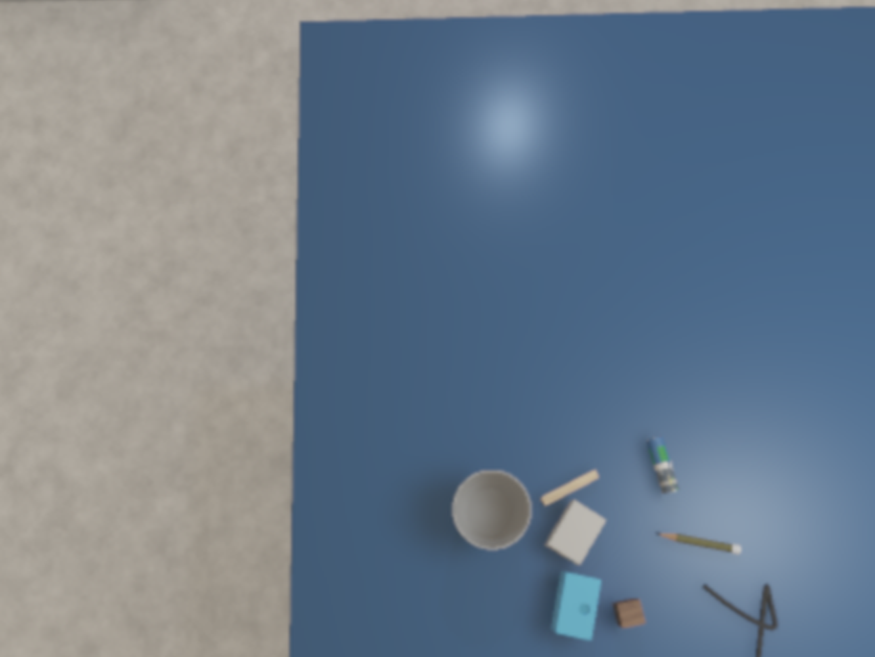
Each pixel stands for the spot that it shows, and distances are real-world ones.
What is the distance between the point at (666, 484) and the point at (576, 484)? 111 millimeters.
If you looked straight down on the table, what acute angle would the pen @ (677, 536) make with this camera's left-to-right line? 12°.
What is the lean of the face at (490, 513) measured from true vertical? 90°.
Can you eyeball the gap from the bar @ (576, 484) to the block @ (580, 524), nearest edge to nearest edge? 10 millimeters.
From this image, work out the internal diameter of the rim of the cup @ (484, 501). 88 millimeters.
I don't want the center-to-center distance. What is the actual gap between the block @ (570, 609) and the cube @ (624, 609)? 26 millimeters.
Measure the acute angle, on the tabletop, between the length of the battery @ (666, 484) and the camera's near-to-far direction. 9°.
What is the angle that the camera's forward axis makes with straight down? 18°.
